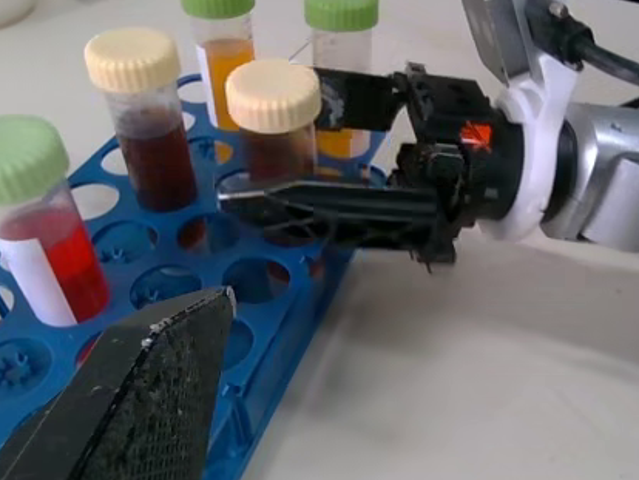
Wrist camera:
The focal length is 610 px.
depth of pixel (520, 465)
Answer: 24.1 cm
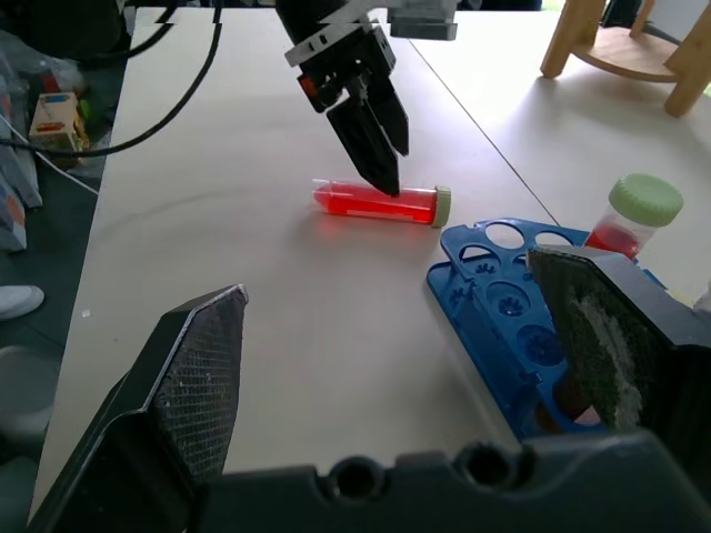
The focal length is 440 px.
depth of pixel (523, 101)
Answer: 56.4 cm
